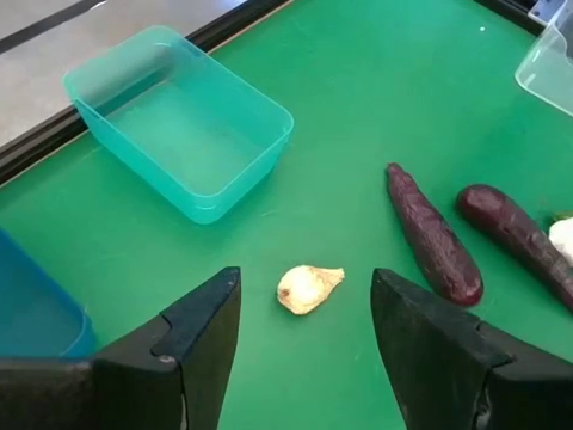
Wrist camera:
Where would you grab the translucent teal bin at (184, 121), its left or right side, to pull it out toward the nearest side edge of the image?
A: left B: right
A
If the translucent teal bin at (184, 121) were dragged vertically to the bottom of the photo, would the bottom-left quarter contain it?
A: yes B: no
A
